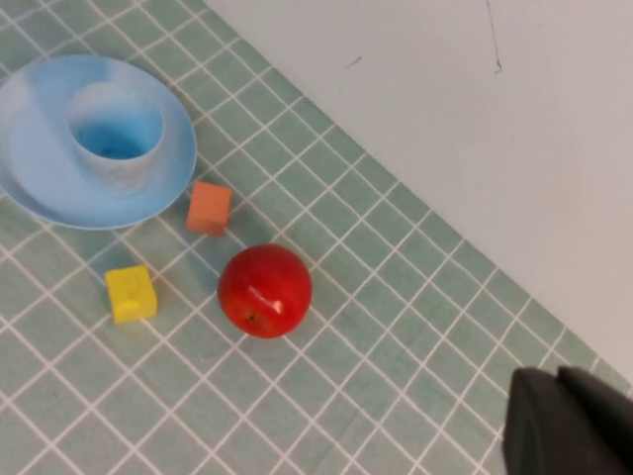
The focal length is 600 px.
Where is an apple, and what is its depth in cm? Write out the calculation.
Pixel: (264, 289)
Opposite edges: (237, 327), (294, 254)
Apparent span = √((294 - 237)² + (327 - 254)²) = 93 px
Real span ≈ 8.0 cm
Depth = focal length × real span / apparent span = 600 × 8.0 / 93 = 51.6 cm
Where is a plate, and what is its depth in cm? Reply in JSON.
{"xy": [40, 168], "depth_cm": 54.2}
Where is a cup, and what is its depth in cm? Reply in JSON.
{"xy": [117, 132], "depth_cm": 55.9}
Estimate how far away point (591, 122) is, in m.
0.462
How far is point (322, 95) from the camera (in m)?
0.647
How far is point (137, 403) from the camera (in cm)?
50.2
